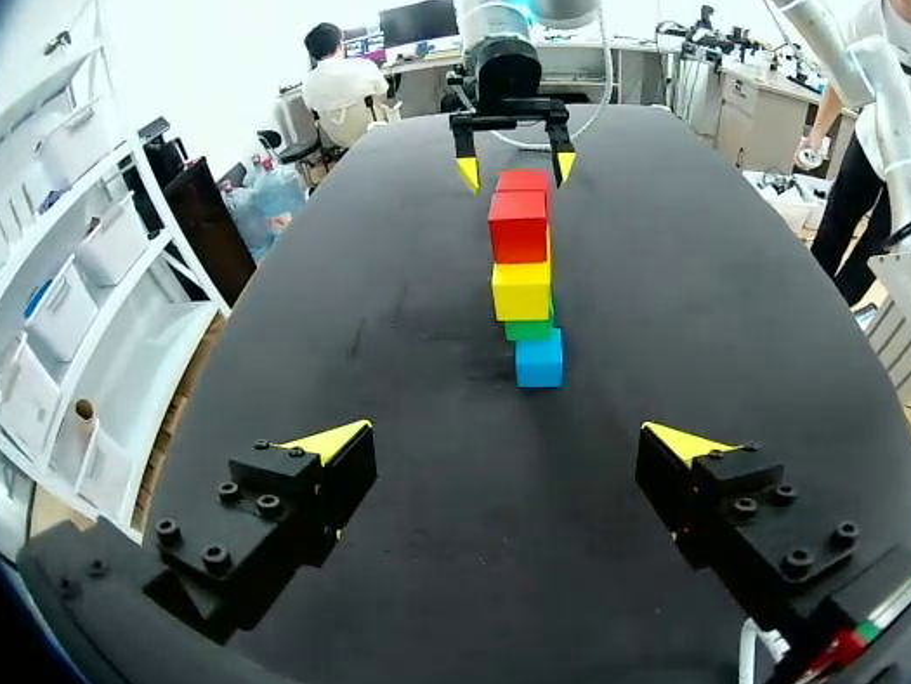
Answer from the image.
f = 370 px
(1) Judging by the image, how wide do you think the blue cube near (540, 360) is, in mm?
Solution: roughly 30 mm
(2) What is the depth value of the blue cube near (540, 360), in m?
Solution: 0.229 m from the camera.
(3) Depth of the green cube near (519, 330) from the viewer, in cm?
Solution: Maybe 23.0 cm.
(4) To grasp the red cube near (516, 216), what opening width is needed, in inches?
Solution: 1.2 in
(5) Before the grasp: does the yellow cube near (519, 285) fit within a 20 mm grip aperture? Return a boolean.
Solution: false
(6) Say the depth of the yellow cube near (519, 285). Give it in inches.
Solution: That's 7.7 in.
